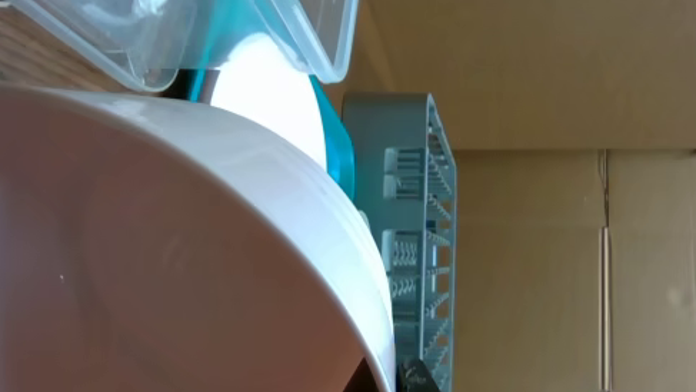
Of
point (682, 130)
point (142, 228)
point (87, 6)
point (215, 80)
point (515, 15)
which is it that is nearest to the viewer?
point (142, 228)

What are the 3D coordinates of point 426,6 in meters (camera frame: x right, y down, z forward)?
(0.110, -0.262, 0.643)

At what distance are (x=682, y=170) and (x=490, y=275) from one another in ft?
1.681

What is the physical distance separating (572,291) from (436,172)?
65.2 cm

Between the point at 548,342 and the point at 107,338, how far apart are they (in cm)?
109.1

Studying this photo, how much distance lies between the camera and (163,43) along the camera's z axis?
24.0 cm

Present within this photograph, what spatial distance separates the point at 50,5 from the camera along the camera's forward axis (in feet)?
0.612

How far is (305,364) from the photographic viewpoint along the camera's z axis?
123 mm

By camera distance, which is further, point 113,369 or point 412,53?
point 412,53

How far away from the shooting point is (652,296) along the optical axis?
0.989 m

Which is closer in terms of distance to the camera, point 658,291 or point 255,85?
point 255,85

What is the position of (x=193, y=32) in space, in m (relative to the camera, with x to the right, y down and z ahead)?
(-0.080, -0.085, 0.254)

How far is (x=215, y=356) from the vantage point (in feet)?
0.426

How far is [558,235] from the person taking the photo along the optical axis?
1.072 meters

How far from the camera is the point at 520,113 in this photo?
91.8cm

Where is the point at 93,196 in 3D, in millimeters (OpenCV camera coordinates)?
(-56, 0, 109)

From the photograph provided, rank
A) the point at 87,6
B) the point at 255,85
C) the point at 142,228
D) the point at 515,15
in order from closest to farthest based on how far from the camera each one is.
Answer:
the point at 142,228, the point at 87,6, the point at 255,85, the point at 515,15

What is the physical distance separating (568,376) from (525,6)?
81.9 centimetres

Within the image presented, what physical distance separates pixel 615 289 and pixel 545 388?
0.281 meters

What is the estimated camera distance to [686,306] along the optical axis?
96.4cm

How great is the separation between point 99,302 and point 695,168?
1251mm

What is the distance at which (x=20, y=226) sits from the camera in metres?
0.109

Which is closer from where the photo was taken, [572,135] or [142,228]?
[142,228]
